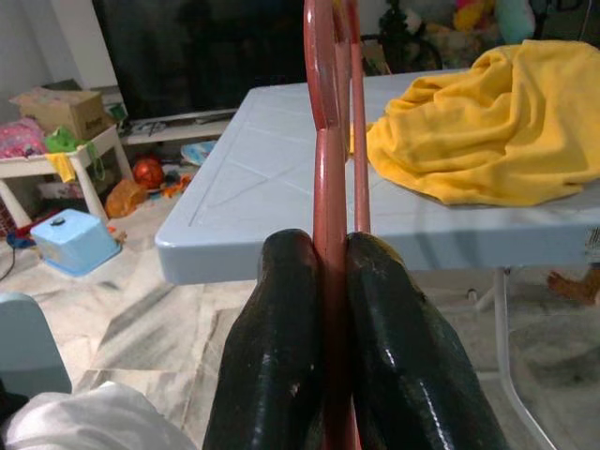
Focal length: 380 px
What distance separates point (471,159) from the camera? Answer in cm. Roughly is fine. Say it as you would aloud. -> Thirty-six centimetres.
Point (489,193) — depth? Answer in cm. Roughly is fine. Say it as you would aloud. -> Thirty-four centimetres.
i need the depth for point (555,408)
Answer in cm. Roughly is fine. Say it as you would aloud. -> Eighty-nine centimetres.
